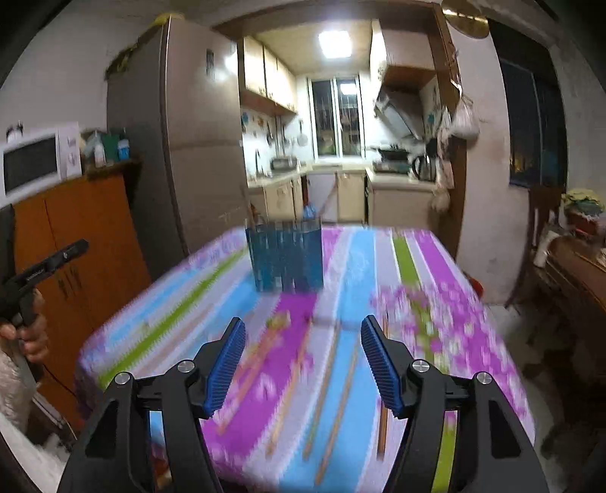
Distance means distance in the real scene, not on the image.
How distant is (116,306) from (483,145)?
2.076 metres

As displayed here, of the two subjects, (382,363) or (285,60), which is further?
(285,60)

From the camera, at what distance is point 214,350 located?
0.273 feet

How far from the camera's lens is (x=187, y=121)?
30.90 inches

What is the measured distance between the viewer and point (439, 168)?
4.000 ft

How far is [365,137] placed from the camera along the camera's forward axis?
3.026 metres

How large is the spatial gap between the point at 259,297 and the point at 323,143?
3.381 meters

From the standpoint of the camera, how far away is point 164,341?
34.9 centimetres

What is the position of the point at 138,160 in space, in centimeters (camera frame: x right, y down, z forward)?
(-74.1, -44.7, 79.9)

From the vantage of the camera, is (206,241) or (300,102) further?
(300,102)

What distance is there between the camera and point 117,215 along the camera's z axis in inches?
29.87

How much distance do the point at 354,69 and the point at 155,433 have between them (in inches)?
152.87

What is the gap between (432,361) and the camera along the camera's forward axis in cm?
26.7

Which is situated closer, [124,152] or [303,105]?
[124,152]

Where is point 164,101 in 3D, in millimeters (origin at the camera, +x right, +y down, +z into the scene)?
(-542, -624, 648)

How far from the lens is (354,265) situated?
0.558m

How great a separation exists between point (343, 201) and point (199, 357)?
10.106 ft

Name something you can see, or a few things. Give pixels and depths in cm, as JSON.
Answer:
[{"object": "striped floral worktop", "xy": [424, 273], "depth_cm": 48.8}, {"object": "perforated metal utensil holder", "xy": [285, 260], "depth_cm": 44.0}]
